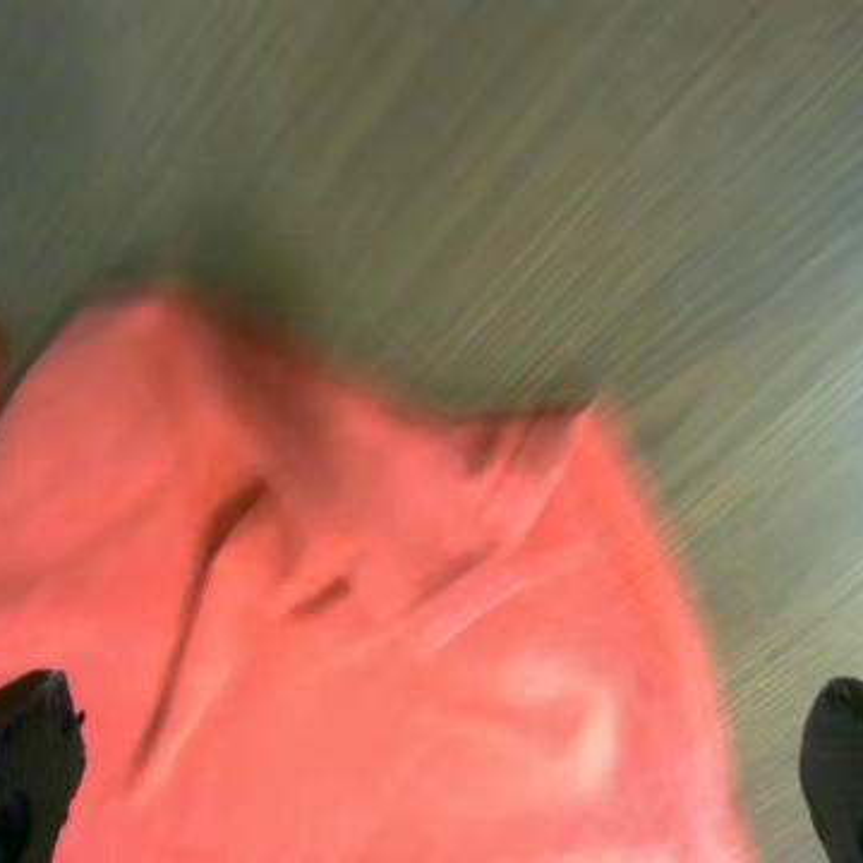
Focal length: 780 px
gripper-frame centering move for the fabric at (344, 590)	Left: 1.4 inches, down: 3.9 inches.
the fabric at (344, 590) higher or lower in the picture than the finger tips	Higher.
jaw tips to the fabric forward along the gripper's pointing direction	6.3 inches.
